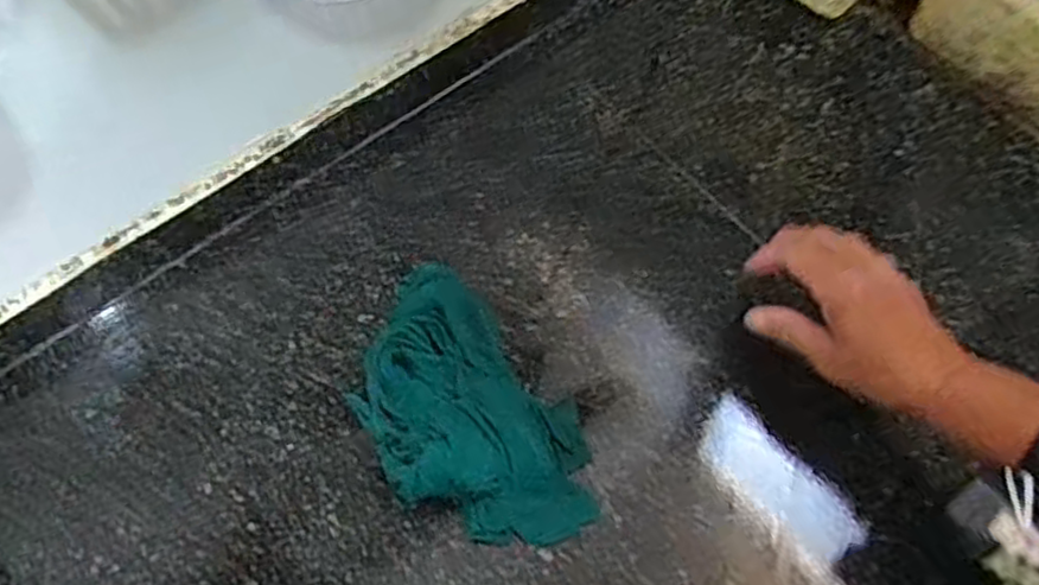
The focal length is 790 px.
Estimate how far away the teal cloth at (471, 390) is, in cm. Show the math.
Opposite edges: (396, 294), (596, 520)
Actual size ~ 19.1 cm
Size in the image = sqrt((596 - 396)**2 + (520 - 294)**2) = 302 px
Depth = focal length * actual size / size in the image = 790 * 19.1 / 302 = 50.0 cm
